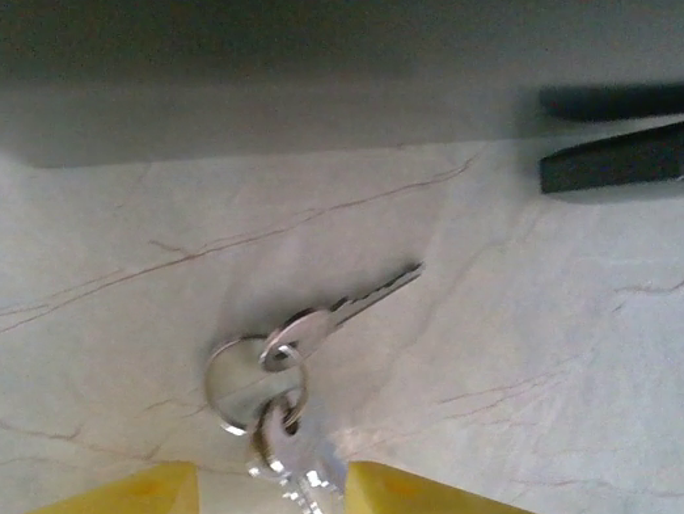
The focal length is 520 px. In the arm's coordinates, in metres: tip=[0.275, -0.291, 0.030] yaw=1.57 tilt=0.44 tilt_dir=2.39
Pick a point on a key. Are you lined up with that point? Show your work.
Key: pixel (291, 456)
Going straight down, the gripper lands at: (255, 461)
Gap right in the image ≈ 0.007 m
Gap up in the image ≈ 0.000 m
Image right, in the arm's axes = (cos(yaw), sin(yaw)) = (cos(1.57), sin(1.57)) = (0.001, 1.000)
Image up, in the arm's axes = (-sin(yaw), cos(yaw)) = (-1.000, 0.001)
Move = gap right · image right + gap up · image up = 0.007 · (0.001, 1.000) + 0.000 · (-1.000, 0.001) = (0.000, 0.007) m
Target = tip + move = (0.275, -0.291) + (0.000, 0.007) = (0.275, -0.284) m
Length of the move = √(0.000² + 0.007²) = 0.007 m
Lined up (within 0.02 m)? 0.007 < 0.02, so yes
